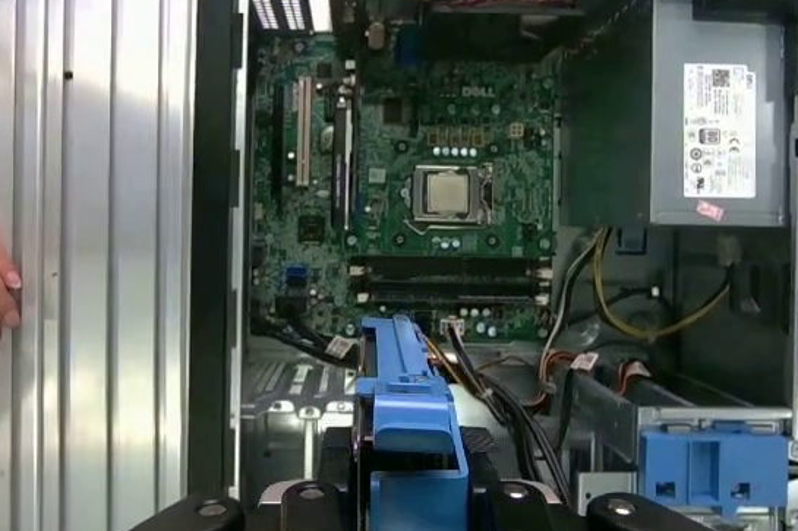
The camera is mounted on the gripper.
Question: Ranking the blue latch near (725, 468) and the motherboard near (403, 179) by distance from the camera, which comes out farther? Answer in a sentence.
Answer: Of the pair the blue latch near (725, 468) and the motherboard near (403, 179), the one farther out is the motherboard.

